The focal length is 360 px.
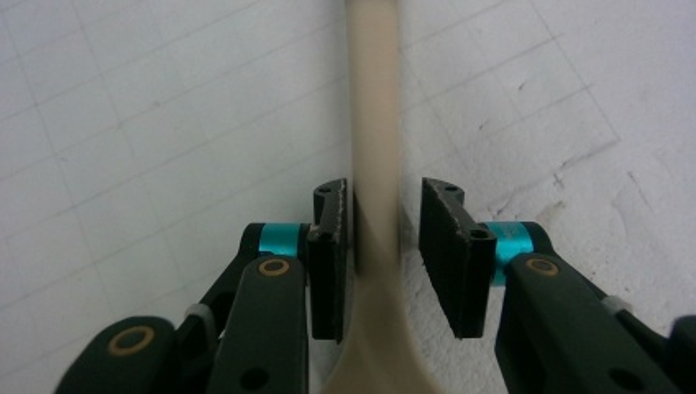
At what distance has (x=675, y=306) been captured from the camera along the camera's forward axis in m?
0.105

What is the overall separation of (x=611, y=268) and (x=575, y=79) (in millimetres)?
61

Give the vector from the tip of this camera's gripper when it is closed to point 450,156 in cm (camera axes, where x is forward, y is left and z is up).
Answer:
(0.1, -2.4, 1.9)

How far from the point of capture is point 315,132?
116 millimetres

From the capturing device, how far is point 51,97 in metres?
0.121

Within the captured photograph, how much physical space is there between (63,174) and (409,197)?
11.3 centimetres

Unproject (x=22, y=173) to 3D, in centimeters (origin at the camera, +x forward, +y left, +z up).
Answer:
(11.8, 10.8, 0.8)

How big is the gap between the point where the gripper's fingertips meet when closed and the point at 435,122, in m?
0.036

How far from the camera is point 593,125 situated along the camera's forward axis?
11.3 cm

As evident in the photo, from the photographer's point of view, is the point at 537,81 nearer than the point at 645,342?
No

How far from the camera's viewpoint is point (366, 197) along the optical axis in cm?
9.4

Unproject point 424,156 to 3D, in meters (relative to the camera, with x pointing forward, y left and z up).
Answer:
(0.114, -0.024, 0.013)

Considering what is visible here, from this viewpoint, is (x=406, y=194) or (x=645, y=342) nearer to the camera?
(x=645, y=342)

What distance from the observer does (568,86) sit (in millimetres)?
116

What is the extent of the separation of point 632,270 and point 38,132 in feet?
0.643

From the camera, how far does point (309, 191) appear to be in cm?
11.3

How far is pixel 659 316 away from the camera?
0.343 feet

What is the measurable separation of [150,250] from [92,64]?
6.8cm

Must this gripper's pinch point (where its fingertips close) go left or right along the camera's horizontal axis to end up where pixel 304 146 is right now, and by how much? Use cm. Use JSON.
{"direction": "left", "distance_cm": 2.3}

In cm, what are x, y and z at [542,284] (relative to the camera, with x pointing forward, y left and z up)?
(6.2, -3.4, -1.6)

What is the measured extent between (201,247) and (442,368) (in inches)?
3.23

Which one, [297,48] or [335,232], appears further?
[297,48]

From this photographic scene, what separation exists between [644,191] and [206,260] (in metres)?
0.138

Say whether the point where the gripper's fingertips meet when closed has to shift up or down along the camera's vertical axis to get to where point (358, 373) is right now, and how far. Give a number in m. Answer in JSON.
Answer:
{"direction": "down", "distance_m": 0.037}

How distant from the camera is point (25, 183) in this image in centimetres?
11.7
